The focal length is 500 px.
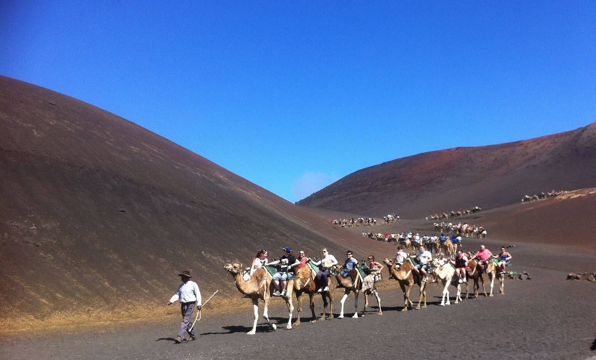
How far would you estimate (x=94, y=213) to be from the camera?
2391cm

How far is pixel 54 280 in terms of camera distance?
18.4 meters

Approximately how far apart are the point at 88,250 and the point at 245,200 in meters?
21.5

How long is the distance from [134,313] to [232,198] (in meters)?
21.0

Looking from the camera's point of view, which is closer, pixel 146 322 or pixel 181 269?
pixel 146 322

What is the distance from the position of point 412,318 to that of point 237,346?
628 cm

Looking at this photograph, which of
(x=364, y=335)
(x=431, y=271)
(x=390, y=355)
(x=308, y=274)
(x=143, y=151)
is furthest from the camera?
(x=143, y=151)

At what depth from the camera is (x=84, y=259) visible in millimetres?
20453

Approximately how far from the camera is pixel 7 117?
29.5m

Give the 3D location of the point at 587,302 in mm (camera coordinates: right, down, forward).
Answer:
(10692, 4521, 18266)

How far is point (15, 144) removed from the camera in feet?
85.4

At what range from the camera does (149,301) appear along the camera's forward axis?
19.8 meters

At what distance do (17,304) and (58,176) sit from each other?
10.2 meters

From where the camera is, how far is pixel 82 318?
16.8m

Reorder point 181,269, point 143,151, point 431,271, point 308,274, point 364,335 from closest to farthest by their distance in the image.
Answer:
point 364,335, point 308,274, point 431,271, point 181,269, point 143,151

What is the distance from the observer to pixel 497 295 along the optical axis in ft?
71.0

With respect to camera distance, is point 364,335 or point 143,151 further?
point 143,151

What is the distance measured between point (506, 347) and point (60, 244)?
17.4m

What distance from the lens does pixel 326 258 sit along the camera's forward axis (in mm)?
15844

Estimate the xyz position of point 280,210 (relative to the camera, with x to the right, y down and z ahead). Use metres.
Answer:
(-1.76, 3.05, 49.56)

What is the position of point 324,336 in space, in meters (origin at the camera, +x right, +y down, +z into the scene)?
(0.68, 4.02, 12.70)

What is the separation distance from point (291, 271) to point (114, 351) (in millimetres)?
5344

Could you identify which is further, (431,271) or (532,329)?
(431,271)
